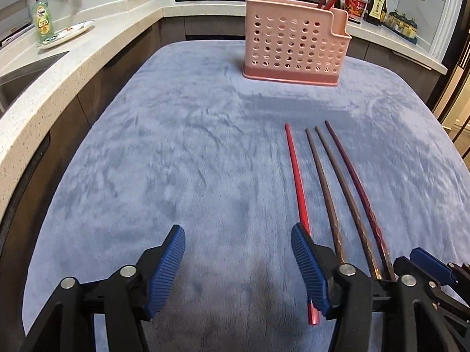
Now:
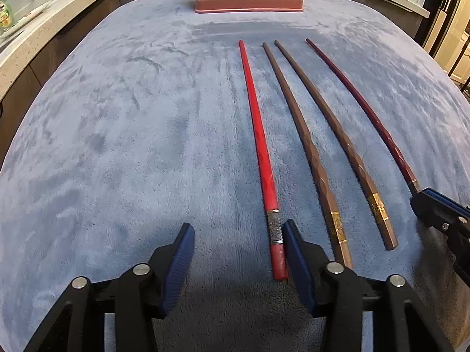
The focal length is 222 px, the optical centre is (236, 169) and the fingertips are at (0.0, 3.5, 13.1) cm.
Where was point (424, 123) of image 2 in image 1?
[424, 208]
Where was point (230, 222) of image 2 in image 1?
[279, 286]
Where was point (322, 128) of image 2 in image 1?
[346, 218]
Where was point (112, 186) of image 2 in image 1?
[188, 251]
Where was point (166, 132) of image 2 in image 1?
[231, 212]
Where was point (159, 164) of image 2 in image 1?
[228, 239]
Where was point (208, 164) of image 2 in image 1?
[265, 243]
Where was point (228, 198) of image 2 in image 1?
[279, 270]
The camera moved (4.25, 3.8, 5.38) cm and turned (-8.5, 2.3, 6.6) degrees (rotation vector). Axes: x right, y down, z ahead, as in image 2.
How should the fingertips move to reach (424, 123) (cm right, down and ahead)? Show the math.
Same point in image 1: (424, 208)
Lens distortion: too large to triangulate
Depth ≈ 16.6 cm
Right of the camera ≈ 19.6 cm
Down from the camera ≈ -4.7 cm
From the fingertips = (right, down, depth) - fingertips = (19.6, -4.7, 16.6) - (0.0, 3.5, 13.1) = (19.6, -8.2, 3.5) cm
Would closing now pinch that exact spot? no
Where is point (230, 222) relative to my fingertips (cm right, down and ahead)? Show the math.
Same point in image 1: (279, 286)
Lens distortion: too large to triangulate
Depth ≈ 12.3 cm
Right of the camera = (x - centre x) × depth / focal length = (230 - 236) × 12.3 / 222 = -0.3 cm
Down from the camera = (y - centre y) × depth / focal length = (222 - 169) × 12.3 / 222 = 2.9 cm
From the fingertips = (right, down, depth) - fingertips = (-0.3, 2.9, 12.3) - (0.0, 3.5, 13.1) = (-0.3, -0.6, -0.8) cm
Would closing now pinch that exact spot? yes
